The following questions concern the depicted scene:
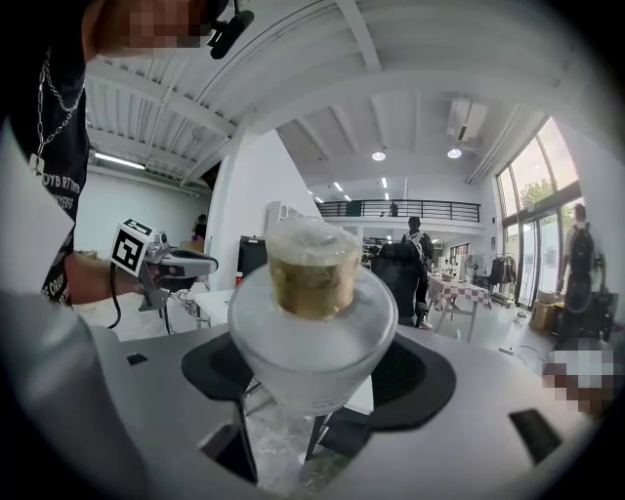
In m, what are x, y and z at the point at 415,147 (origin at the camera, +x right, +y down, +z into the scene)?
(4.306, -4.272, 4.776)

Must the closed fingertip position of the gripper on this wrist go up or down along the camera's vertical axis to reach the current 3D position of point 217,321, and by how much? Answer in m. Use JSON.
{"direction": "down", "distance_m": 0.422}

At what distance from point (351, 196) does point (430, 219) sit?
3785mm

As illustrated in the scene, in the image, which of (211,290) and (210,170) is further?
(210,170)

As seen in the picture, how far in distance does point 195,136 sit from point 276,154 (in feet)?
5.63

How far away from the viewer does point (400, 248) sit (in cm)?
139.9

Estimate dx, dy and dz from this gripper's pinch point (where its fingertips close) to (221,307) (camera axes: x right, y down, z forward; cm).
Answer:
(-70.6, 39.7, 88.1)

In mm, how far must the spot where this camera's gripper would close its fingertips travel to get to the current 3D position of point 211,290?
1775

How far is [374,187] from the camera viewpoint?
259.70 inches

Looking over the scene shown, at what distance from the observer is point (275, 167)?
3001 millimetres

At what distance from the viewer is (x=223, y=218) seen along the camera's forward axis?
4.491 feet

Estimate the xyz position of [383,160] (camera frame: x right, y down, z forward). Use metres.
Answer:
(3.236, -4.104, 5.889)

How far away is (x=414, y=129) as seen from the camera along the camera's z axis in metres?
4.02

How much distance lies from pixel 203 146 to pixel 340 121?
511.0 centimetres

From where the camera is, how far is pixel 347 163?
663.0cm

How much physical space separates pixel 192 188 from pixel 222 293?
13.357ft

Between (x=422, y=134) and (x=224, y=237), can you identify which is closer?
(x=224, y=237)

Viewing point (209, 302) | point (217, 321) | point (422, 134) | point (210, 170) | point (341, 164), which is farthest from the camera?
point (341, 164)

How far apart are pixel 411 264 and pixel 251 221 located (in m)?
2.62

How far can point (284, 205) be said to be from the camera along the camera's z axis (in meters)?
3.02

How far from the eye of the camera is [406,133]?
4.34 m

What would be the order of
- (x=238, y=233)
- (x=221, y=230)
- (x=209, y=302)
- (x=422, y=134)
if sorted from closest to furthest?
1. (x=209, y=302)
2. (x=221, y=230)
3. (x=238, y=233)
4. (x=422, y=134)

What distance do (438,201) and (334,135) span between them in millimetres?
5302

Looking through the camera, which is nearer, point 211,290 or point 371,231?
point 211,290

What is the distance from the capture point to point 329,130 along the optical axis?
5.31 m

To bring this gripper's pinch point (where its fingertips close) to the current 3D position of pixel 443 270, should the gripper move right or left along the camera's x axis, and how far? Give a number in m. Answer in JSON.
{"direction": "right", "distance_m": 5.621}

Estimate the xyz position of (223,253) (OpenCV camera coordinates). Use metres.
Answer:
(-0.949, 0.048, 1.408)
